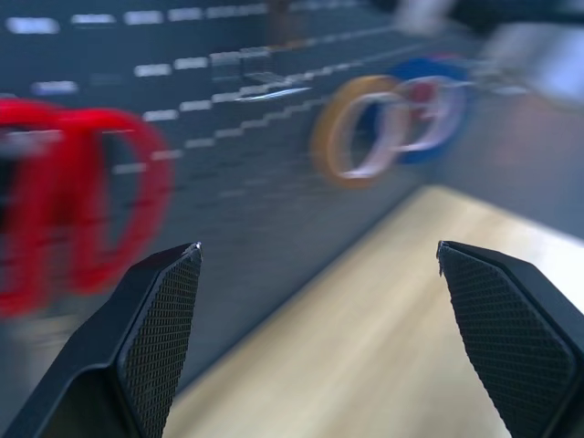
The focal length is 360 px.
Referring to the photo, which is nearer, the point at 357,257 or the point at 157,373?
the point at 157,373

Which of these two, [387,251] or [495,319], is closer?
[495,319]

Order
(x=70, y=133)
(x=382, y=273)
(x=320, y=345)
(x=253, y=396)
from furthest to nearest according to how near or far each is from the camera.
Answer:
(x=382, y=273)
(x=320, y=345)
(x=253, y=396)
(x=70, y=133)

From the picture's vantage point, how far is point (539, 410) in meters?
0.064

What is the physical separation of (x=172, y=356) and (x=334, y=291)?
0.366 metres

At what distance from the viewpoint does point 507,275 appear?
0.075 m

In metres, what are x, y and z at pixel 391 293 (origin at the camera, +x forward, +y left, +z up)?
(0.434, -0.119, -0.088)

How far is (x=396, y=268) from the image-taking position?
1.538 ft

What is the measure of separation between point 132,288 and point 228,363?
0.993 feet

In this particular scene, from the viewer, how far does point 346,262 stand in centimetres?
47.2

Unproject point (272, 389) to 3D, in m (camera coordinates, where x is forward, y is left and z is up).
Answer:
(0.330, 0.018, -0.155)

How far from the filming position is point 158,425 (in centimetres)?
6.9

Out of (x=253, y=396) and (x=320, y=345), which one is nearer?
(x=253, y=396)

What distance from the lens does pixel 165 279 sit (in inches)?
2.97

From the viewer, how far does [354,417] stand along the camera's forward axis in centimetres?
31.4

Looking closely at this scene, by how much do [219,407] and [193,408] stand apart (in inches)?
0.87

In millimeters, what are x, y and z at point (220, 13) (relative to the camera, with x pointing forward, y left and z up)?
(179, 36, 104)

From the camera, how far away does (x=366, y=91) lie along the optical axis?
280 millimetres

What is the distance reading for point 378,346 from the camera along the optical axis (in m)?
0.375

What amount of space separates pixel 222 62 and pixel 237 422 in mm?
281

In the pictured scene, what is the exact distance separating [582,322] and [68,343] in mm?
90

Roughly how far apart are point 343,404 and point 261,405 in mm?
74

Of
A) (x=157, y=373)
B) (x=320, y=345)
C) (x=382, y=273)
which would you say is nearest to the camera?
(x=157, y=373)
